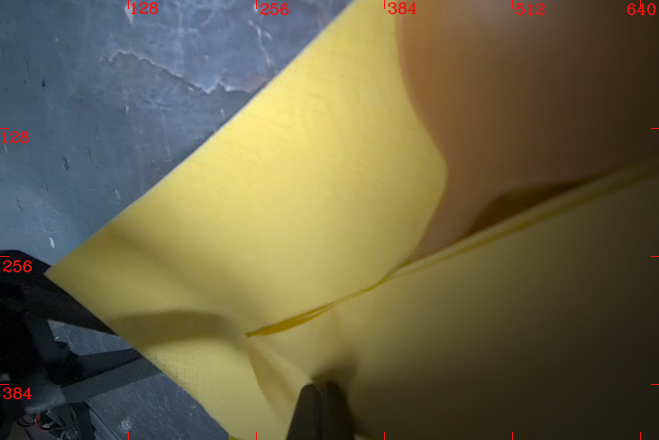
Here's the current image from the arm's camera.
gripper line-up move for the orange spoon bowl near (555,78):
36 millimeters to the right; 86 millimeters up
